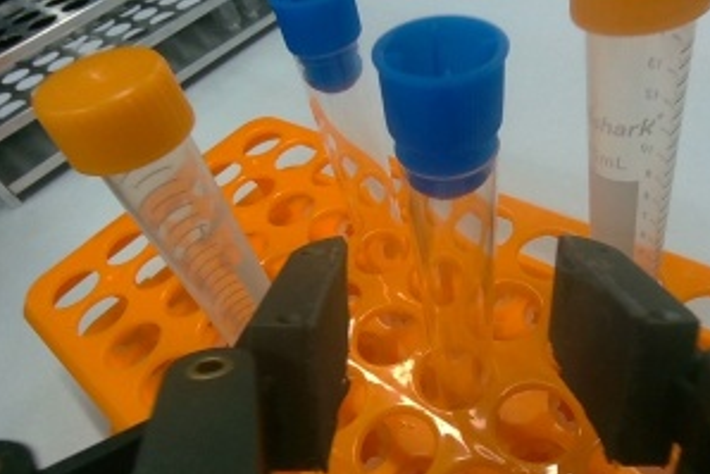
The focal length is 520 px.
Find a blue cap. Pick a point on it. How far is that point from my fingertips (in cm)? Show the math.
Where the fingertips would meet: pixel (454, 323), depth ≈ 11.2 cm
Blue cap: pixel (441, 53), depth ≈ 6.6 cm
Forward = object depth − fingertip depth = 6.6 − 11.2 = -4.6 cm
Right of the fingertips ≈ -0.5 cm
Down from the fingertips ≈ -3.8 cm
Distance = √(forward² + right² + down²) = √((-4.6)² + (-0.5)² + (-3.8)²) = 6.0 cm
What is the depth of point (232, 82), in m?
0.368
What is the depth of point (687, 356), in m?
0.071
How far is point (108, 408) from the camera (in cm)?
14.4
